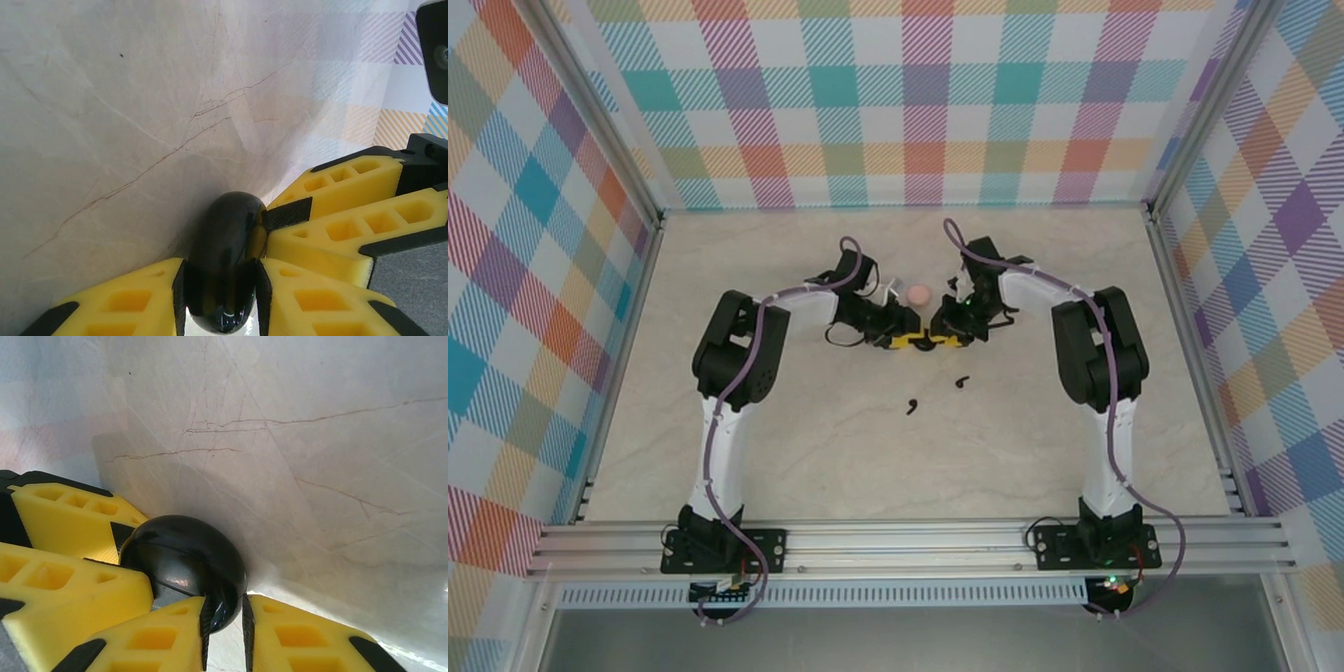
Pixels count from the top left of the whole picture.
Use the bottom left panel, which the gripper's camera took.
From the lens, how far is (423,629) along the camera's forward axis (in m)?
0.074

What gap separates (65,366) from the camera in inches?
4.55

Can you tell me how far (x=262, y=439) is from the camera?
0.255ft

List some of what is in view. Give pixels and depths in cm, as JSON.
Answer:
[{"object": "case", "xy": [183, 560], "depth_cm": 9.1}]

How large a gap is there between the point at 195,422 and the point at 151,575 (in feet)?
0.178

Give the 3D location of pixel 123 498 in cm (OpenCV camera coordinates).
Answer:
(-4.7, -0.3, 13.1)

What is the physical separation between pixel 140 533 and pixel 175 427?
39 millimetres

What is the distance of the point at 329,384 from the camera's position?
0.063 meters

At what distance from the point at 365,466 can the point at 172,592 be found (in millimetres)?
72

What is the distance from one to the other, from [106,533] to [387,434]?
0.104 meters

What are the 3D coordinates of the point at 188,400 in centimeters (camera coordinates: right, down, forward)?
(-1.0, -3.3, 8.7)

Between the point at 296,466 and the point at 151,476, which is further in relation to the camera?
the point at 151,476

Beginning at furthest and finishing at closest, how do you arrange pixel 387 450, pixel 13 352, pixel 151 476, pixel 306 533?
pixel 13 352 > pixel 151 476 > pixel 306 533 > pixel 387 450

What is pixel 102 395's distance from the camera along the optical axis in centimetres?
11.0

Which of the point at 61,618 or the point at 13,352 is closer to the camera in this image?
the point at 61,618

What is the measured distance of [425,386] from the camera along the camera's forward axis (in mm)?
53

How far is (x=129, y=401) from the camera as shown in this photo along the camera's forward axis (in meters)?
0.102

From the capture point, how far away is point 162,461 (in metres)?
0.105
